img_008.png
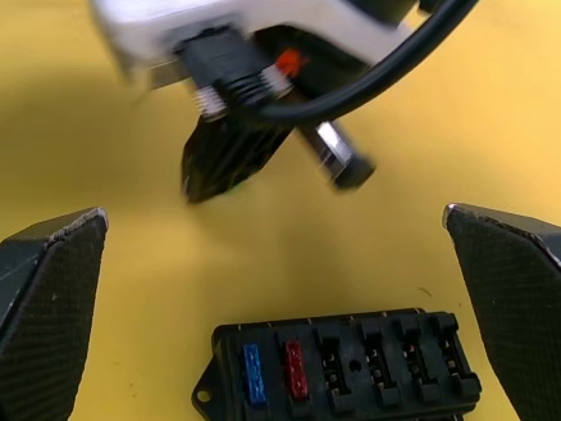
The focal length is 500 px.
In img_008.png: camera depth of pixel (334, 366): 19.3 cm
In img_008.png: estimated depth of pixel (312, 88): 17.5 cm
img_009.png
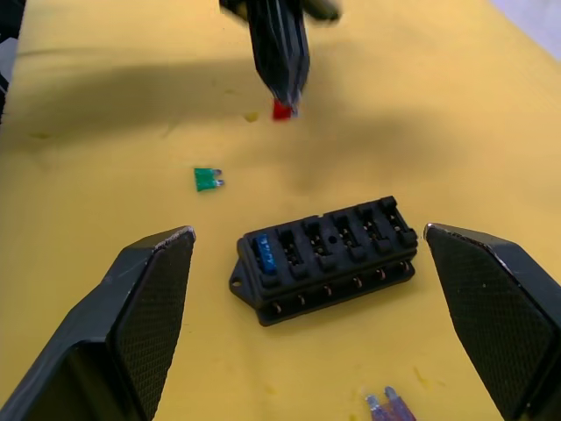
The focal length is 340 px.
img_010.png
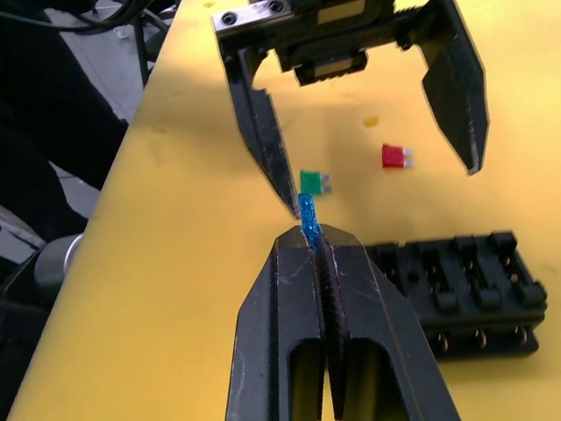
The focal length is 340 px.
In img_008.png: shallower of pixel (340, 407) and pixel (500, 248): pixel (500, 248)
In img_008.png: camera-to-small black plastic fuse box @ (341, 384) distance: 18.8 cm
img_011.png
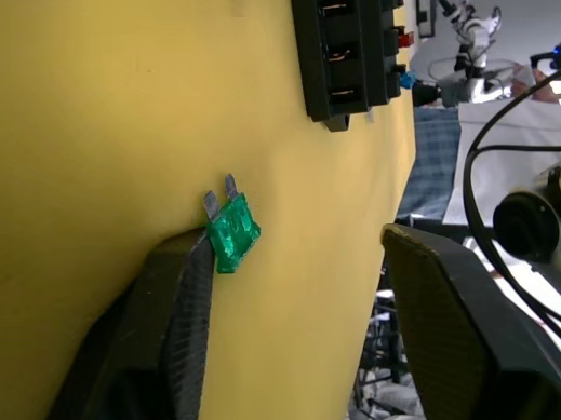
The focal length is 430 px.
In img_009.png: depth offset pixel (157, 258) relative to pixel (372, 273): -11.8 cm
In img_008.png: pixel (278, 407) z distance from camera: 17.7 cm
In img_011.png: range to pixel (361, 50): 15.1 cm
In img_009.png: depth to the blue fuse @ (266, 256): 18.0 cm
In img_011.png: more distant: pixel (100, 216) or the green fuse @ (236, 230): the green fuse @ (236, 230)
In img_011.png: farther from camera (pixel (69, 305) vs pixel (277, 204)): pixel (277, 204)
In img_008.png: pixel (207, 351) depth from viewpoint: 20.7 cm
